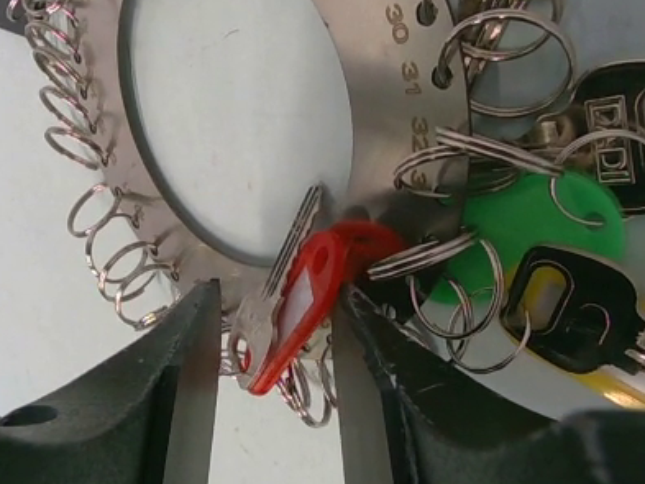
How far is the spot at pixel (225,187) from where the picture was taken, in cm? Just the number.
17.8
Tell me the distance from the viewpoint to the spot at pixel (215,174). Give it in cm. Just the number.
18.0
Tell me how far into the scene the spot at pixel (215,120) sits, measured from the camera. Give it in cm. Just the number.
17.2
